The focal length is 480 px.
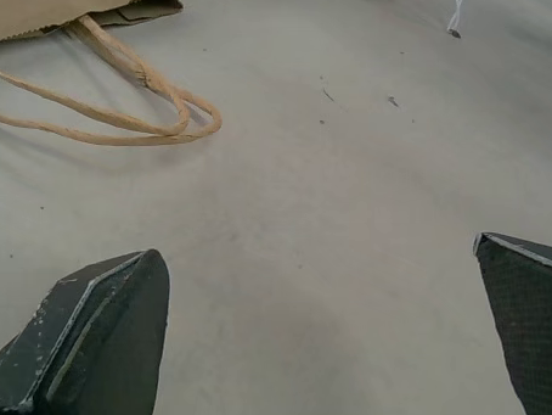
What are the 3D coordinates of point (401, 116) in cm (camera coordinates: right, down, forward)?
(6.0, -4.3, 23.1)

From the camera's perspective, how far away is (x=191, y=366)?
121mm

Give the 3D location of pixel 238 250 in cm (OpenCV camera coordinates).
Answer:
(-1.1, 1.3, 15.0)

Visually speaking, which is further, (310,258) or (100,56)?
(100,56)

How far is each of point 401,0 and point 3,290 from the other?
0.301 meters

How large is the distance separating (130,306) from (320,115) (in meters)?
0.156

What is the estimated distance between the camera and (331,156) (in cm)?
19.5

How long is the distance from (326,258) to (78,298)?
99 mm

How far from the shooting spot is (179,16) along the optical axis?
0.234 metres

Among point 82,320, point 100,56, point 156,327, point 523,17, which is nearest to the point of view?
point 82,320

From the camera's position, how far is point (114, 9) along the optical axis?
0.729 feet

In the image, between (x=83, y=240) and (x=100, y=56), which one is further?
(x=100, y=56)

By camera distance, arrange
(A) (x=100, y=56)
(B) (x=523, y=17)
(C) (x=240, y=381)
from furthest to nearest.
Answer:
(B) (x=523, y=17)
(A) (x=100, y=56)
(C) (x=240, y=381)

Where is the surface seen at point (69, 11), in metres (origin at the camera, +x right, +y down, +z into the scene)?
(-0.086, -0.082, 0.204)

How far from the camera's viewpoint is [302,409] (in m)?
0.121

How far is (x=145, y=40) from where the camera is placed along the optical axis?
0.695 ft

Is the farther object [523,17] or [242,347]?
[523,17]

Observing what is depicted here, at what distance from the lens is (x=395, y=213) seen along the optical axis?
18.2cm

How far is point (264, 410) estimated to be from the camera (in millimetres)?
118

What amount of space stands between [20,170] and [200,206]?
5.6 cm

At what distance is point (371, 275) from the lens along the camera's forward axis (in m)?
0.158

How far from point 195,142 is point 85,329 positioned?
0.397 feet
